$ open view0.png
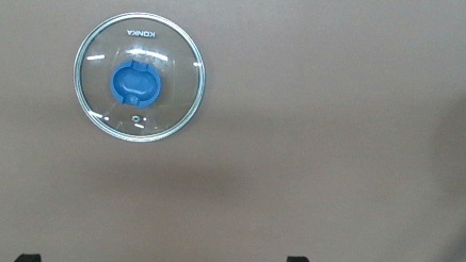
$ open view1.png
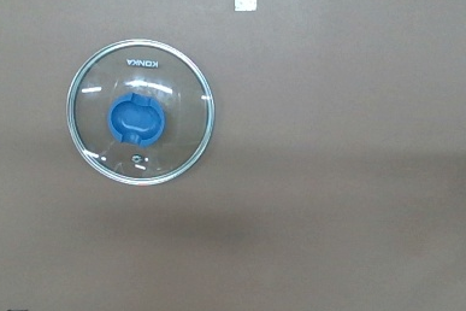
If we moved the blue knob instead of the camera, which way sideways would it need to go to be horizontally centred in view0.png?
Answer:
Right.
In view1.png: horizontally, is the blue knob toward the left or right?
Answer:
Left.
